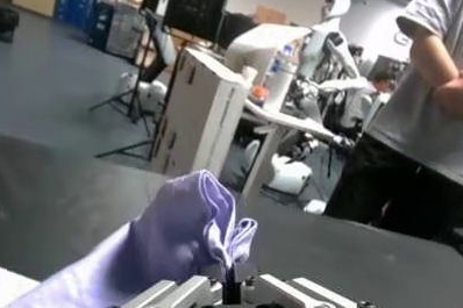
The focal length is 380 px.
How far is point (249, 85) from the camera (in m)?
1.33
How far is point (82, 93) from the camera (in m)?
3.60
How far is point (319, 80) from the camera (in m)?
2.82
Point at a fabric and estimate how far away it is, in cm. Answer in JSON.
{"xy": [383, 179], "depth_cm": 119.9}
